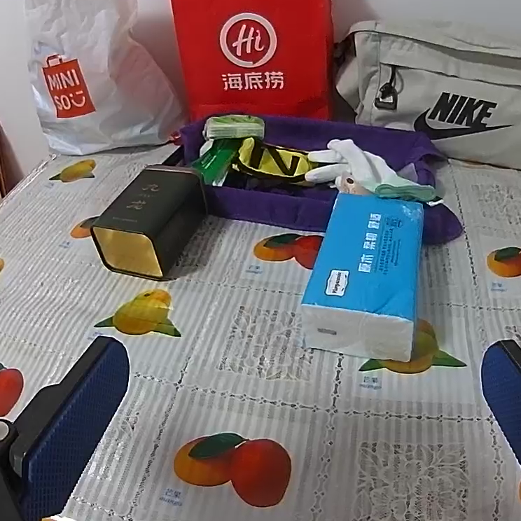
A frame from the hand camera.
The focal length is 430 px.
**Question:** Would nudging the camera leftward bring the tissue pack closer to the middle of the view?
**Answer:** No.

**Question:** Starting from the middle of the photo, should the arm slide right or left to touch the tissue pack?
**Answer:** Right.

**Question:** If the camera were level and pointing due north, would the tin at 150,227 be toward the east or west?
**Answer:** West.

